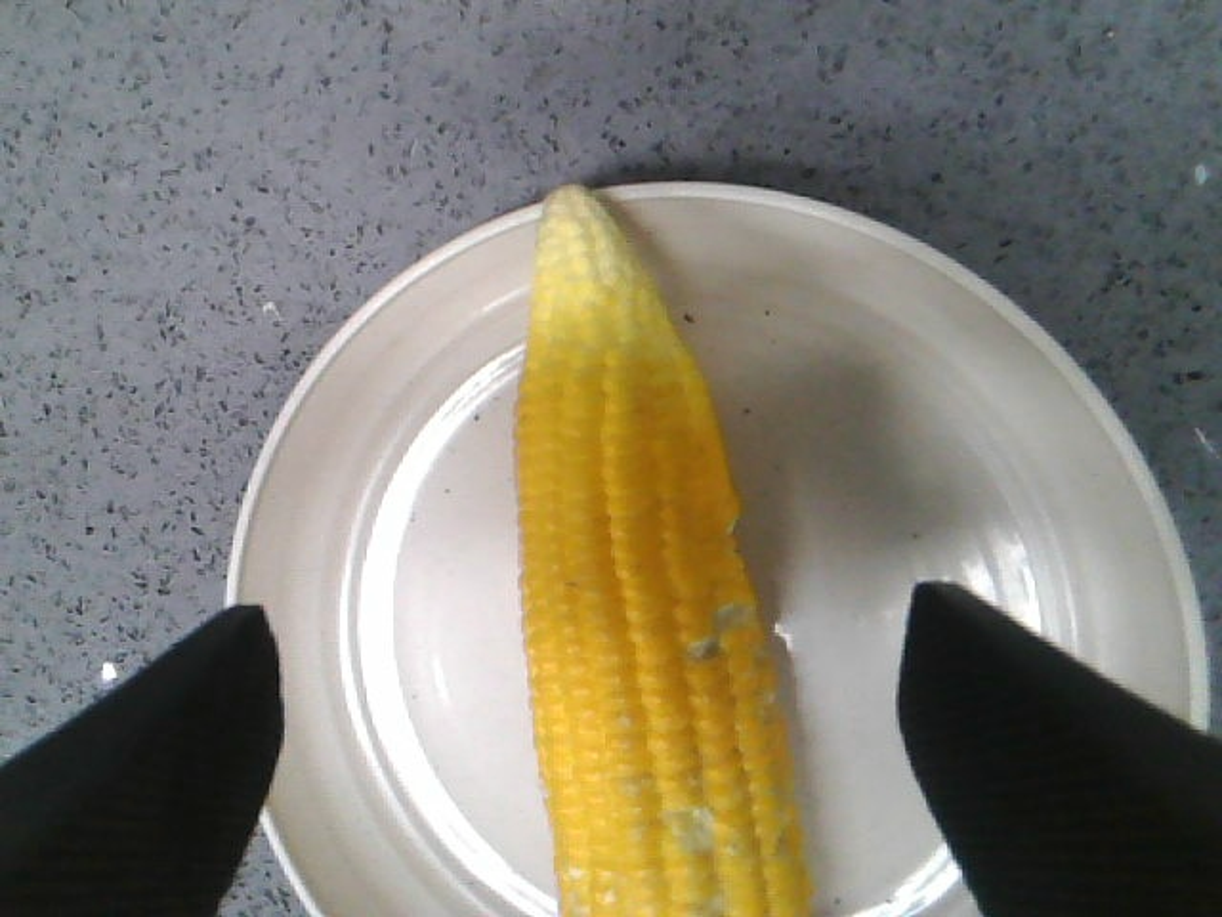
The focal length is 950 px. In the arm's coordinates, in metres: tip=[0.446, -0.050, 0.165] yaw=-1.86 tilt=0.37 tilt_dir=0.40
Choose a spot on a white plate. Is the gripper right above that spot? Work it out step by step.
White plate: at (913, 434)
Spot straight below the gripper: (651, 564)
Error right in the picture ≈ 0.048 m
Error up in the picture ≈ 0.022 m
Picture right, in the arm's axes = (cos(yaw), sin(yaw)) = (cos(-1.86), sin(-1.86)) = (-0.285, -0.958)
Picture up, in the arm's axes = (-sin(yaw), cos(yaw)) = (0.958, -0.285)
Move = error right × picture right + error up × picture up = 0.048 × (-0.285, -0.958) + 0.022 × (0.958, -0.285) = (0.007, -0.052) m
Target = tip + move = (0.446, -0.050) + (0.007, -0.052) = (0.453, -0.102) m
Distance to move = √(0.007² + (-0.052)²) = 0.052 m
Lined up (within 0.02 m)? 0.052 ≥ 0.02, so no
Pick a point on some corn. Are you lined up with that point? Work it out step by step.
Corn: at (659, 725)
Spot straight below the gripper: (651, 564)
Error right in the picture ≈ 0.003 m
Error up in the picture ≈ -0.027 m
Picture right, in the arm's axes = (cos(yaw), sin(yaw)) = (cos(-1.86), sin(-1.86)) = (-0.285, -0.958)
Picture up, in the arm's axes = (-sin(yaw), cos(yaw)) = (0.958, -0.285)
Move = error right × picture right + error up × picture up = 0.003 × (-0.285, -0.958) + (-0.027) × (0.958, -0.285) = (-0.027, 0.005) m
Target = tip + move = (0.446, -0.050) + (-0.027, 0.005) = (0.419, -0.045) m
Distance to move = √((-0.027)² + 0.005²) = 0.027 m
Lined up (within 0.02 m)? 0.027 ≥ 0.02, so no
